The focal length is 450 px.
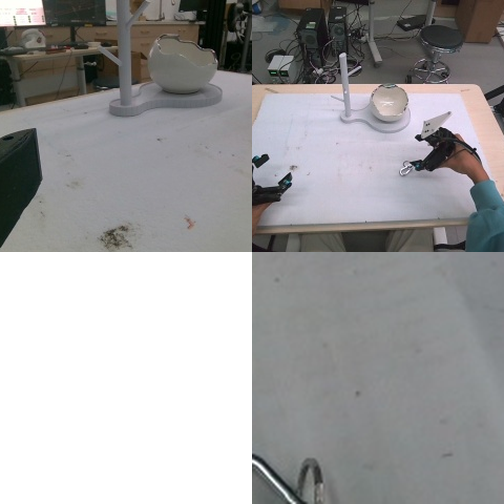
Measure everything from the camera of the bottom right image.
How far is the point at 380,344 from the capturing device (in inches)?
8.17

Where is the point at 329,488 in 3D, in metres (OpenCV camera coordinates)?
(-0.019, 0.043, 0.172)

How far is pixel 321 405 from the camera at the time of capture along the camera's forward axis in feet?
0.617

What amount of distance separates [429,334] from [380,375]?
0.107ft

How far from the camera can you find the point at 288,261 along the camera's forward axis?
8.67 inches

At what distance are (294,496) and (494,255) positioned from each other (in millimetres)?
157

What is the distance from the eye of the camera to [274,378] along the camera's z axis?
19.0 cm

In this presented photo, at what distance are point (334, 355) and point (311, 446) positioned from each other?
0.044 m

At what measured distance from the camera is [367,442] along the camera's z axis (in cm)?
18.4

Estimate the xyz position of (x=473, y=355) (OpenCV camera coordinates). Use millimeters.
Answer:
(41, -10, 214)

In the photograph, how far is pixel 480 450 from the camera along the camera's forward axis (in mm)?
192

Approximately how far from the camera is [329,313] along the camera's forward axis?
210 mm

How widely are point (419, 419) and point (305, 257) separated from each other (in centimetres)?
9.7

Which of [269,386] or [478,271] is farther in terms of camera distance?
[478,271]

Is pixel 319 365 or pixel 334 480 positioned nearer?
pixel 334 480

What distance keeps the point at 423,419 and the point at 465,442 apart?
1.9 centimetres

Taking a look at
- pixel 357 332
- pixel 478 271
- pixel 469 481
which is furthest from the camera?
pixel 478 271

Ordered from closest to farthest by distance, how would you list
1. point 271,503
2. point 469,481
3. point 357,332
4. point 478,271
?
1. point 271,503
2. point 469,481
3. point 357,332
4. point 478,271

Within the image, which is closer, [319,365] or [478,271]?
[319,365]

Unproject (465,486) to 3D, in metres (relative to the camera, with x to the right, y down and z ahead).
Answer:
(0.034, 0.043, 0.184)

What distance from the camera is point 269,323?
0.662 feet

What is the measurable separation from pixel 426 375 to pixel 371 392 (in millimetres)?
26

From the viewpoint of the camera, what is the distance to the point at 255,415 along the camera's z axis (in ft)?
0.590
